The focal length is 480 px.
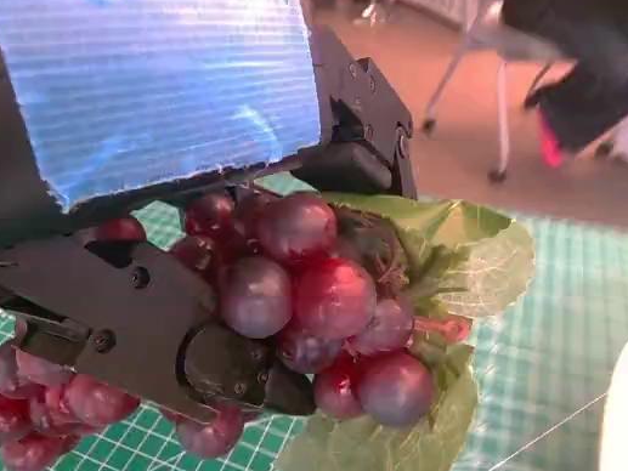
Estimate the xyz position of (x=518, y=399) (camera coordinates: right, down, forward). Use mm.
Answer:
(95, 77, 216)

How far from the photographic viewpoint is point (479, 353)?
23.8 centimetres

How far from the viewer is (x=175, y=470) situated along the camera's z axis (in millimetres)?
194

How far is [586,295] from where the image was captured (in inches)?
10.54

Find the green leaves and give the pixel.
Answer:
[451, 413]

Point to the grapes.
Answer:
(296, 306)

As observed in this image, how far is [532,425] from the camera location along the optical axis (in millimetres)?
206

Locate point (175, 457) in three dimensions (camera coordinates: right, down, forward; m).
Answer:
(-0.059, 0.095, 0.198)

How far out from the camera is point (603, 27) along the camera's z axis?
128.8 centimetres

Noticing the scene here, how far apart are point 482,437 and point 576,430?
42mm

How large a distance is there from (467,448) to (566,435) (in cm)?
4.5

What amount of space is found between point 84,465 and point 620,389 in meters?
0.207

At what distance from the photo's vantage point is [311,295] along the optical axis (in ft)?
0.312

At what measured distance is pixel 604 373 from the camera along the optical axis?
0.741ft

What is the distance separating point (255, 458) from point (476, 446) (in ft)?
0.312

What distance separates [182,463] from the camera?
0.196m
